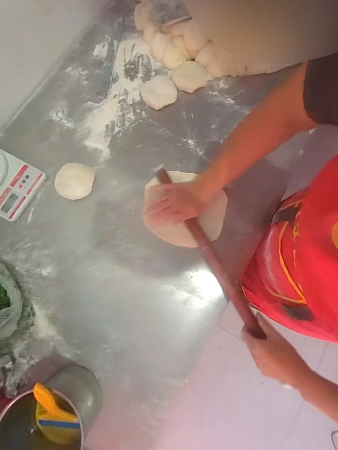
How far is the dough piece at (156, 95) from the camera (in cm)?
56.4
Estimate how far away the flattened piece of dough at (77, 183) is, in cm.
51.0
